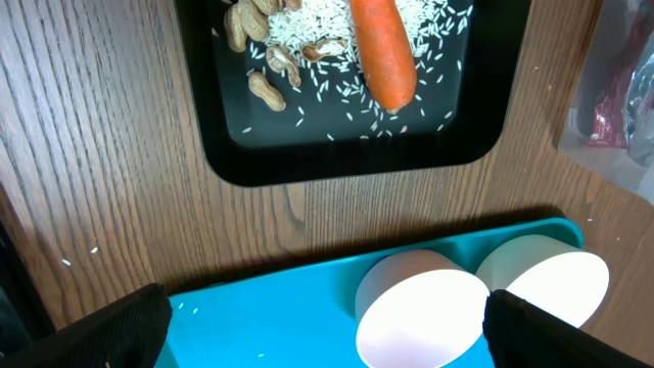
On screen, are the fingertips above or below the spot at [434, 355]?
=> above
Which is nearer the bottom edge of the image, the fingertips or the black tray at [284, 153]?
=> the fingertips
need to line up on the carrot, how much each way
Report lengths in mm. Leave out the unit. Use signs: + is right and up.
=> 32, 60
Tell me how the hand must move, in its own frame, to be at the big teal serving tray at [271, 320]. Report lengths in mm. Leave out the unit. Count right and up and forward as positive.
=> -51, -170, 145
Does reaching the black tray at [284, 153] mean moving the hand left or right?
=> left
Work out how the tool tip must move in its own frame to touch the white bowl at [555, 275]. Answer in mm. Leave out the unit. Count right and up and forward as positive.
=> 195, -121, 149
